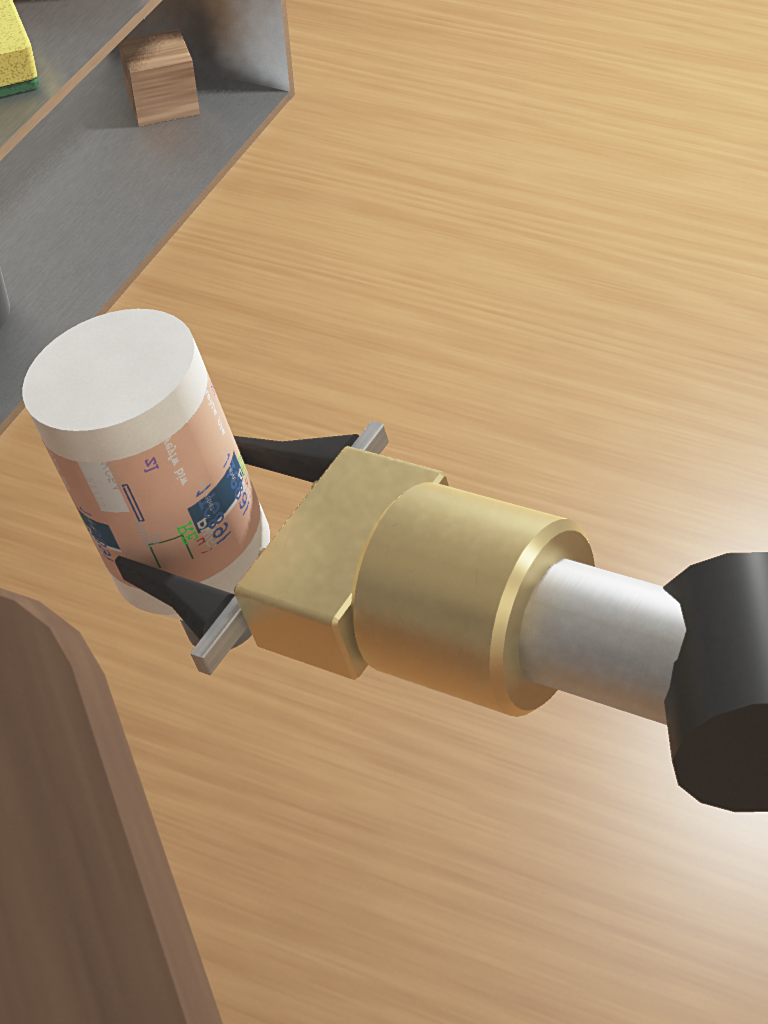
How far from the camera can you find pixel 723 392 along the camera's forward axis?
1.09 m

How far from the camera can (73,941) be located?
32.0cm

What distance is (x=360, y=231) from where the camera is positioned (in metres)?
1.22

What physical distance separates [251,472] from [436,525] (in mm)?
484

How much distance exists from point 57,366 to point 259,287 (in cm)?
55.5

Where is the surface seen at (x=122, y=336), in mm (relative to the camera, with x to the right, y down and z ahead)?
(-92, -61, 639)

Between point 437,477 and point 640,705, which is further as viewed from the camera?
point 437,477

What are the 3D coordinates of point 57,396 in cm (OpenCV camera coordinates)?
(-11.2, -3.9, 62.4)

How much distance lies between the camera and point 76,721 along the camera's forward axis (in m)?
0.35

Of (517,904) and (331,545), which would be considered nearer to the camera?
(331,545)

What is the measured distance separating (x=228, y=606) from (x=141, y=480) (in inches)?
2.06

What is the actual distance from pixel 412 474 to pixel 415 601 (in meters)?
0.07

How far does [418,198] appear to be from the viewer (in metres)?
1.24

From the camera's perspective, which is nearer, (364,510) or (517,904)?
(364,510)

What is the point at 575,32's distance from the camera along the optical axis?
137.8 centimetres

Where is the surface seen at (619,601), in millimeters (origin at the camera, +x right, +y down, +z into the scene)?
(73, 28, 565)

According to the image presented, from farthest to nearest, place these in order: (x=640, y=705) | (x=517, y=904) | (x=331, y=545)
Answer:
(x=517, y=904), (x=331, y=545), (x=640, y=705)

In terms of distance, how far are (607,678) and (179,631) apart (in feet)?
1.49

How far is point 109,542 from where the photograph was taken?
2.139 ft

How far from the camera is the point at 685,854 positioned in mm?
866

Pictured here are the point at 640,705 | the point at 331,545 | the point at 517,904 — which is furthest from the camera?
the point at 517,904

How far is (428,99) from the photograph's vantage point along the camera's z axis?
52.15 inches

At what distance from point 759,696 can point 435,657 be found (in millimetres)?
110
